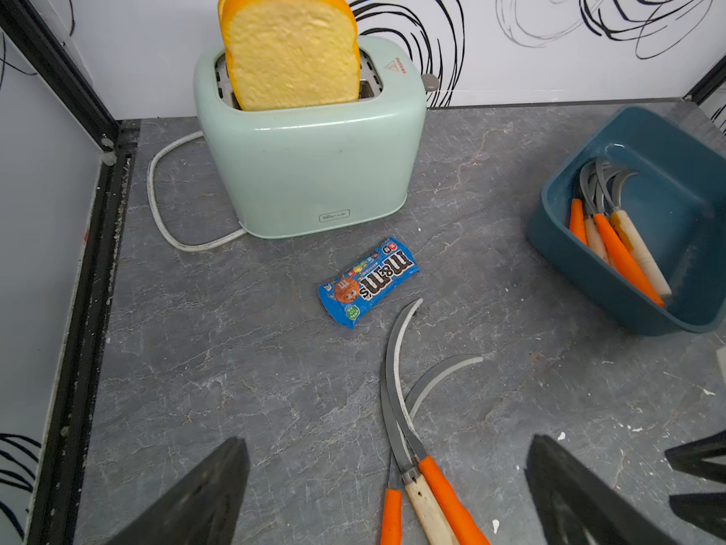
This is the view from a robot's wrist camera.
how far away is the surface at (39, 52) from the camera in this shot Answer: 40 centimeters
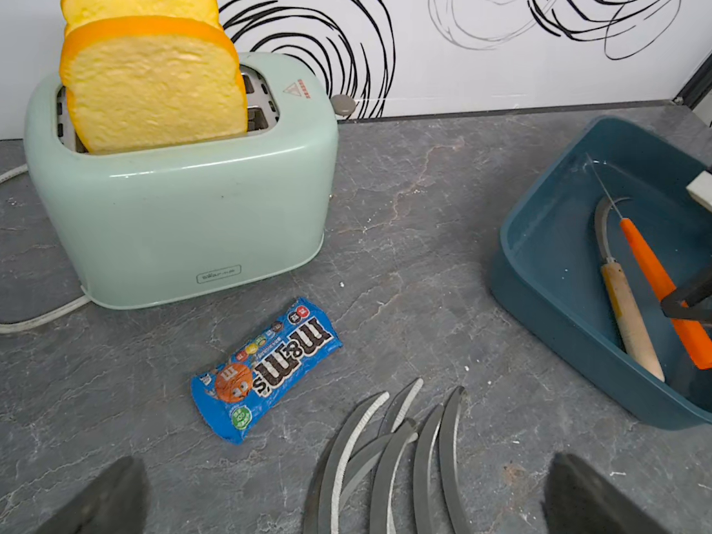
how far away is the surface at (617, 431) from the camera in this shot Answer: 42 centimeters
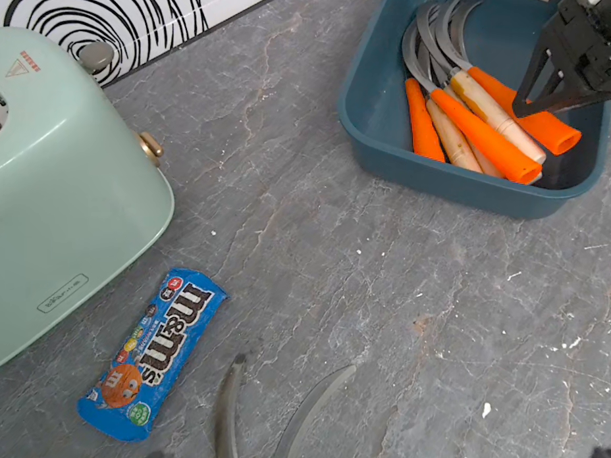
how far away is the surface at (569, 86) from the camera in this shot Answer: 33 centimeters
